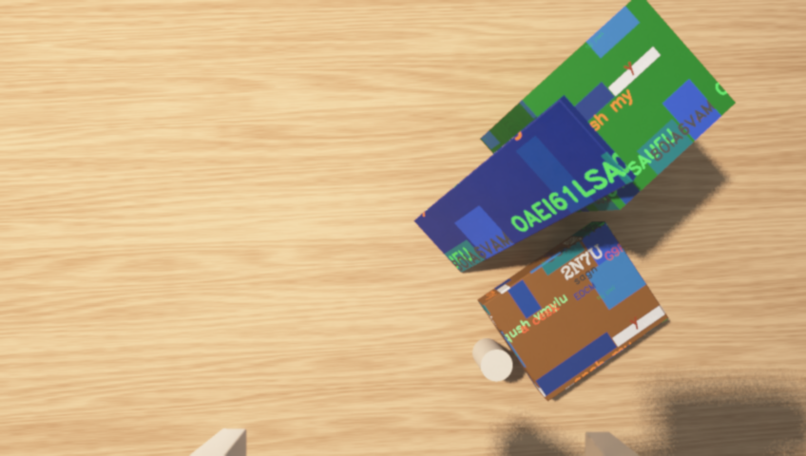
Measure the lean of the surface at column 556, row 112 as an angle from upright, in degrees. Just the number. 34
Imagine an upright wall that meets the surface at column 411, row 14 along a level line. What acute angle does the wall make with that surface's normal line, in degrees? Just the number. 0
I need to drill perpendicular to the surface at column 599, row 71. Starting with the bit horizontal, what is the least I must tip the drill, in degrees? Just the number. 90
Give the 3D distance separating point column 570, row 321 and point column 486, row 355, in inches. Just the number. 2.2
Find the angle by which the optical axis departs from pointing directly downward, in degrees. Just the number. 2
